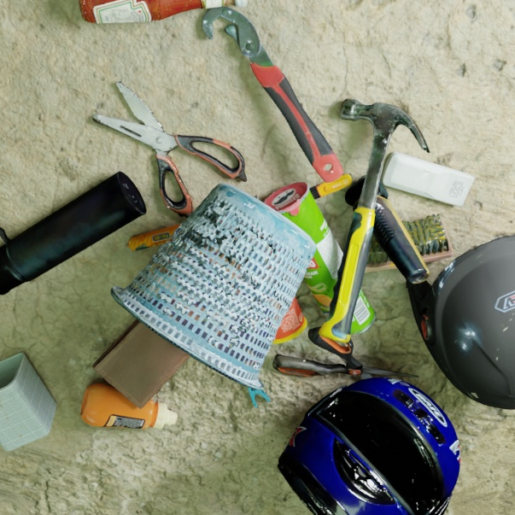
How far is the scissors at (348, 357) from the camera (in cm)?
119.3
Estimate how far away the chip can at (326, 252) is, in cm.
111.8
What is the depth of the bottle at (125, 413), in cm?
122.4
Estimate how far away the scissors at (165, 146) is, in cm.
107.6
